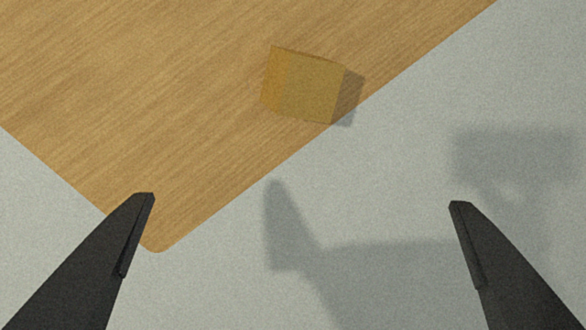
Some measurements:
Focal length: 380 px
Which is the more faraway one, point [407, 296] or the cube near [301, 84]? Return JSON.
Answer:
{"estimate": "point [407, 296]"}
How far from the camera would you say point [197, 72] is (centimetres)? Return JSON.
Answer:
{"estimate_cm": 21.8}
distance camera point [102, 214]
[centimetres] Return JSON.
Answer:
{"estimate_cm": 23.0}
